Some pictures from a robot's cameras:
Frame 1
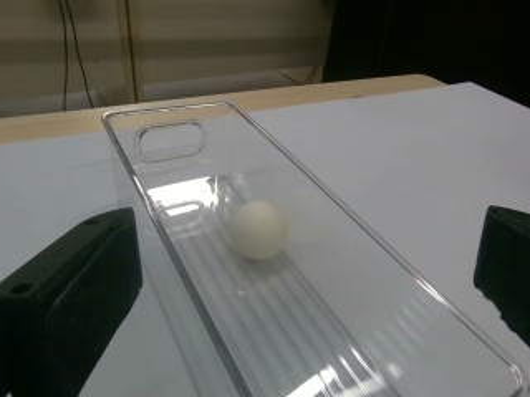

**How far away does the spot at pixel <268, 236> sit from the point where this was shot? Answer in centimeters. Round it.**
23 cm

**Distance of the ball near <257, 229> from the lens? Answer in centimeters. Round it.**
23 cm

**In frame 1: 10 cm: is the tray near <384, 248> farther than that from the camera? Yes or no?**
Yes

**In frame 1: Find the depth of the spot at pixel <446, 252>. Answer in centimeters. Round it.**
29 cm

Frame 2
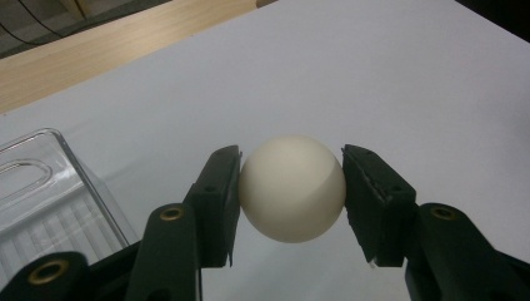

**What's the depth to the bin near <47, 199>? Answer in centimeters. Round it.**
21 cm

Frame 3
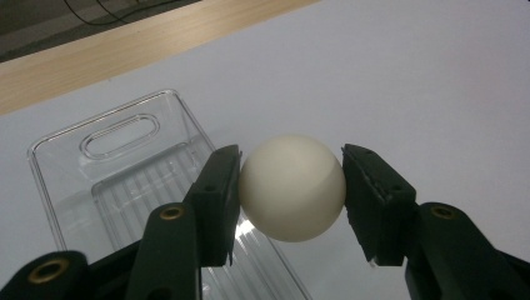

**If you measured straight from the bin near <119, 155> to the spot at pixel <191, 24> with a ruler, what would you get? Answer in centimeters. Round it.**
22 cm

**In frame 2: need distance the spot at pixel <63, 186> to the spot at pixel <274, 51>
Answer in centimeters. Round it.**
26 cm

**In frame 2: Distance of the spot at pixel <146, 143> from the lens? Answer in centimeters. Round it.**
25 cm

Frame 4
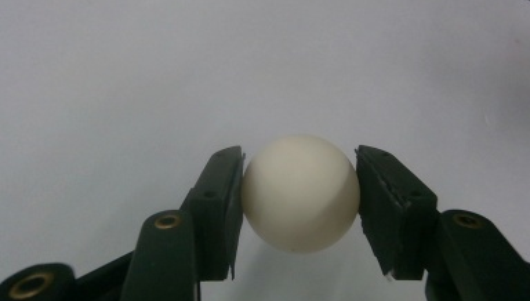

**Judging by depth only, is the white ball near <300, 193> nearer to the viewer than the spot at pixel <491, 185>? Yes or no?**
Yes

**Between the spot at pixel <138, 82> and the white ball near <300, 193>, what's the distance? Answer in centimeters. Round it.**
17 cm

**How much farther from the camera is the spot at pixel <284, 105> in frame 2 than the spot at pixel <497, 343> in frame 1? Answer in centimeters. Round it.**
7 cm

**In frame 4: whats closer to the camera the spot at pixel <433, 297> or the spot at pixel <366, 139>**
The spot at pixel <433, 297>

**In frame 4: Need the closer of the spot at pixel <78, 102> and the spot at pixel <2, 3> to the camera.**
The spot at pixel <78, 102>

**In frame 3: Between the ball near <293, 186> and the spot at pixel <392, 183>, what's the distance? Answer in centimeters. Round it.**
3 cm

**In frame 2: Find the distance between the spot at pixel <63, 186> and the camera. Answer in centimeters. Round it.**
22 cm

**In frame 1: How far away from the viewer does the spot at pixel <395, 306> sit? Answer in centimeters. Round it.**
18 cm

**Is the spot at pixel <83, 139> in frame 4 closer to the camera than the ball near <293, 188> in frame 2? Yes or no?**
No

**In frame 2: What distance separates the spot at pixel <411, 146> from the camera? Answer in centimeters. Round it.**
29 cm

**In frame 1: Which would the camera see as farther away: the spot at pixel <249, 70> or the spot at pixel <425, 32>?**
The spot at pixel <249, 70>

